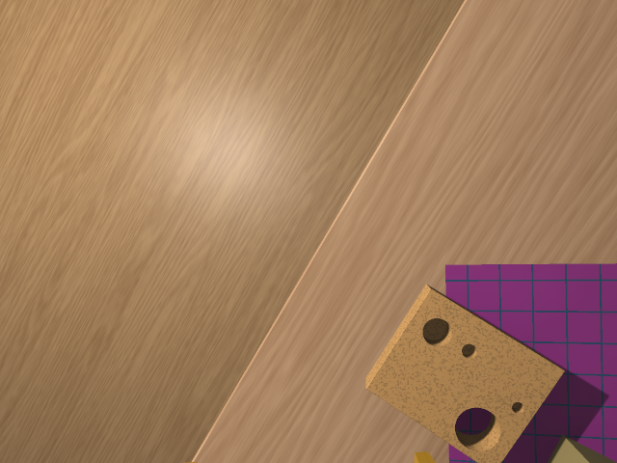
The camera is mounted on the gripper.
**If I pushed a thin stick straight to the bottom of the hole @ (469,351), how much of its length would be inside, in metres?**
0.01

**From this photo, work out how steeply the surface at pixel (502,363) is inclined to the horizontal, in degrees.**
0

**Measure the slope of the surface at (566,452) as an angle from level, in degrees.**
90

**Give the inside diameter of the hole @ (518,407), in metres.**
0.01

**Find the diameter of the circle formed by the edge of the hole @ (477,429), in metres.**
0.04

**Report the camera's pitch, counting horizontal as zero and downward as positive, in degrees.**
82

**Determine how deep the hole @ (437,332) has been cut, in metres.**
0.02

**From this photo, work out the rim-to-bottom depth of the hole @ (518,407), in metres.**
0.01

